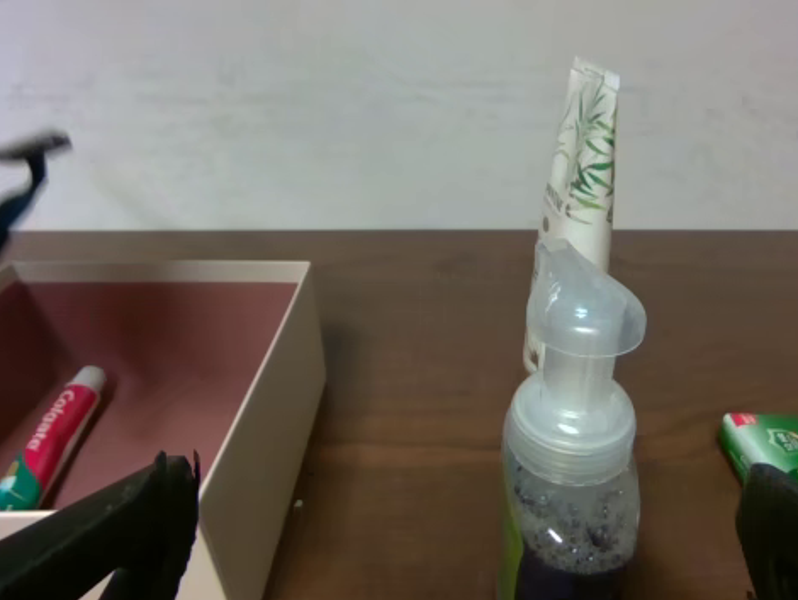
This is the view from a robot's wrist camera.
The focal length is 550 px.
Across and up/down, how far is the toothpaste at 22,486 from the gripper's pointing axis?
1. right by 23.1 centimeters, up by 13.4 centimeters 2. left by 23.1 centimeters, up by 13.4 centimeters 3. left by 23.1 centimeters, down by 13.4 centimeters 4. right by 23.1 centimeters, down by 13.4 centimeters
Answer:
3. left by 23.1 centimeters, down by 13.4 centimeters
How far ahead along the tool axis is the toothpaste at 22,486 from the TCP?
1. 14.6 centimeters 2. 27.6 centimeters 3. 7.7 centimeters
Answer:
1. 14.6 centimeters
